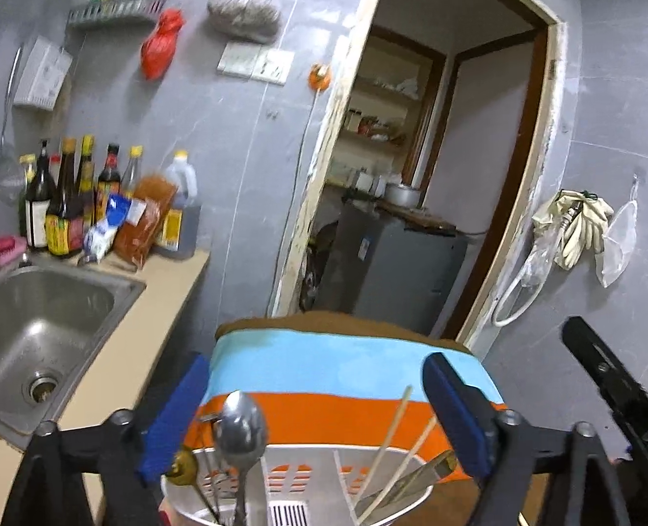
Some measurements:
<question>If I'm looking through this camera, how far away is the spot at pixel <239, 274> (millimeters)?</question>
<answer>805 mm.</answer>
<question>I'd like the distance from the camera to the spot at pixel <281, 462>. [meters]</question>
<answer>0.196 m.</answer>
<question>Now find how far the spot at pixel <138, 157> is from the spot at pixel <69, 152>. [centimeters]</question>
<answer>20.1 cm.</answer>
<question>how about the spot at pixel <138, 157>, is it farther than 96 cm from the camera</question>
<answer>No.</answer>
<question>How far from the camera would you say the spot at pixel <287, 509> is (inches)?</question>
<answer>8.5 in.</answer>
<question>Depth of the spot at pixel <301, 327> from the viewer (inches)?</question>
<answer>21.4 in.</answer>
